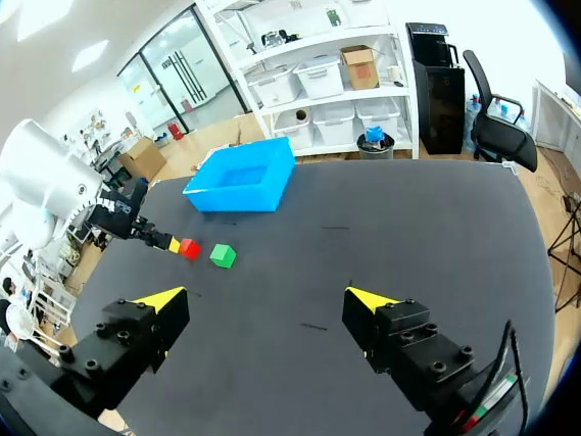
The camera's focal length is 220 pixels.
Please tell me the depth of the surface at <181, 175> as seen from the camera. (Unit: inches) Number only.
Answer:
98.8
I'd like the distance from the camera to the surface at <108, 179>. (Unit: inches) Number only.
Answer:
115.0
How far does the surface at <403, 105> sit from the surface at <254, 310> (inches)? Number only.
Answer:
67.4
